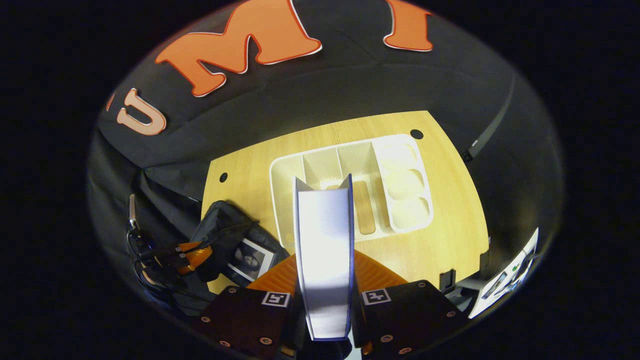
Say which is nearer to the lens: point (233, 187) or point (300, 199). Tell me briefly. Answer: Point (300, 199) is nearer.
If you measured from the camera, how much farther would the grey picture cover near (248, 258) be than the blue-covered book near (324, 235)? Tell me briefly. Answer: 32.3 centimeters, approximately.
Tell me which of point (276, 69) and point (215, 246) is more distant from the lens. Tell me briefly. Answer: Point (215, 246), I'd say.
How far is point (281, 170) from where the picture was taken? Tell me briefly. Answer: The camera is 39.1 centimeters from point (281, 170).
Say which is nearer to the lens: point (384, 102) or point (290, 143). Tell me briefly. Answer: Point (384, 102), I think.
Can you estimate how far point (233, 187) is from the grey picture cover near (248, 258)? Tell me briefly. Answer: They're about 33.7 centimeters apart.
Please compute the straight-line distance between point (215, 246) and the blue-covered book near (324, 235). Tell me briefly. Answer: approx 42.9 centimeters
